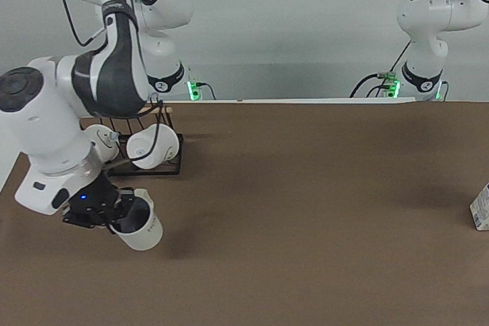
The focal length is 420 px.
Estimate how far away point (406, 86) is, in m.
1.34
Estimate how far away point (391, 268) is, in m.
0.94
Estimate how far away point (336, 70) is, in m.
1.94
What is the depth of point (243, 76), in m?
1.94
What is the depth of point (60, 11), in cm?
164.0
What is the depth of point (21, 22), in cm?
166.1
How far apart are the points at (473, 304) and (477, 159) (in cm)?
41.8
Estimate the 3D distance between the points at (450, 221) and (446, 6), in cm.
57.3
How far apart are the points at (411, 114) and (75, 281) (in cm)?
97.5
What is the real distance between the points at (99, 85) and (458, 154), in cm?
90.9
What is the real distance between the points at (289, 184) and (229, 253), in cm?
24.1
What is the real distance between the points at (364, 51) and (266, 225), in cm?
116.8
